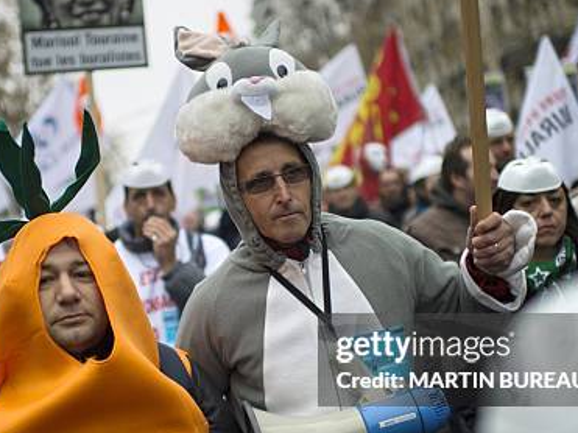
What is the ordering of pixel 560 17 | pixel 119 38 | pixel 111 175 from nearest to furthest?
pixel 119 38 → pixel 560 17 → pixel 111 175

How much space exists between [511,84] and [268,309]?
35477 mm

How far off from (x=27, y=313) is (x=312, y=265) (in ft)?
2.58

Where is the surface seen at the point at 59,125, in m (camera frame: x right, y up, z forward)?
(-1.99, 0.79, 7.68)

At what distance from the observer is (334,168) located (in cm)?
786

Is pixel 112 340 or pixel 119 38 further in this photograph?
pixel 119 38

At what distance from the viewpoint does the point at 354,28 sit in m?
34.1

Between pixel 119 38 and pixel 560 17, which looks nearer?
pixel 119 38

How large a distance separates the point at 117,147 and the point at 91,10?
27246mm

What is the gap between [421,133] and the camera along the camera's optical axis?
9.97m

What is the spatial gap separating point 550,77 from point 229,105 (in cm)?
514

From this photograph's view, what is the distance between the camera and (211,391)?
97.5 inches

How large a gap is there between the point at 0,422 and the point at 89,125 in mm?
809

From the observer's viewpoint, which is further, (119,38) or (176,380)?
(119,38)

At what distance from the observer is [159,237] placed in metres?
4.33

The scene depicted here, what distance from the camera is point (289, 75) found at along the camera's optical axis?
256cm

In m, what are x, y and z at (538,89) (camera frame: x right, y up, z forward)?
(1.93, 0.98, 7.12)

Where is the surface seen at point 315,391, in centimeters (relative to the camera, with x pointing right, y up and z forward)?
(7, -46, 233)

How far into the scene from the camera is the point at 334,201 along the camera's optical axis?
7.43 metres

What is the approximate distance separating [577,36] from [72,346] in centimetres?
720

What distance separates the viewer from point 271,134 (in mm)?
2551

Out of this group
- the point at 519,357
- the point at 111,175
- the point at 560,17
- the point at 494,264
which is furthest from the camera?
the point at 111,175

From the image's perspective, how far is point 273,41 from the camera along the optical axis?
8.94ft
